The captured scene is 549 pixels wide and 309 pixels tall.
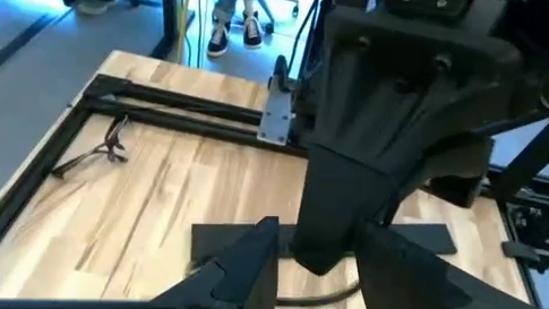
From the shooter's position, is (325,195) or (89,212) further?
(89,212)

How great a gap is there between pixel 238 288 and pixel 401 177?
0.242 feet

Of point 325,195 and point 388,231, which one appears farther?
point 325,195

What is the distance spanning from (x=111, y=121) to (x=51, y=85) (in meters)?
1.580

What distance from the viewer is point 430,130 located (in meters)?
0.113

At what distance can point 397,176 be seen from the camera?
11.5 centimetres

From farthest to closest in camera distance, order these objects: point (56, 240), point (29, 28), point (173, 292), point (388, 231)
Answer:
point (29, 28), point (56, 240), point (388, 231), point (173, 292)

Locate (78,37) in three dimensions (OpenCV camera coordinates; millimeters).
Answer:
(-1159, -689, 2222)

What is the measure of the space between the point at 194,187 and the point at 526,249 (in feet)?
1.755

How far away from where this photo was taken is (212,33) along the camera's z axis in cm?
231.0

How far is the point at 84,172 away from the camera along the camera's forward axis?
54.8 cm

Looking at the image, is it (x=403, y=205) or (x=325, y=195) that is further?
(x=403, y=205)

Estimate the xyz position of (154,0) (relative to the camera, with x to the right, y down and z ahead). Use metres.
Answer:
(-0.816, -1.049, 2.558)

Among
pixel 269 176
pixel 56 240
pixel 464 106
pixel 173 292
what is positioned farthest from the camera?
pixel 269 176

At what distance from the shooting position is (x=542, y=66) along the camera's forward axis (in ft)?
0.411

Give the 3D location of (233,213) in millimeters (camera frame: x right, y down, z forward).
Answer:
(-60, 88, 543)

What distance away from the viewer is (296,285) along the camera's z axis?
0.480 metres

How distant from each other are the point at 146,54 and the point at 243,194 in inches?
74.50

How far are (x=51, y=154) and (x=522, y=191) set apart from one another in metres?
0.775

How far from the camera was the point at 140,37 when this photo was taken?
2315mm

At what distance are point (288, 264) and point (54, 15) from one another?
2.540m

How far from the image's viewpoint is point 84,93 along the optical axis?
2.074ft

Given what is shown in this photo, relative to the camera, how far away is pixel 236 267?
0.070 meters
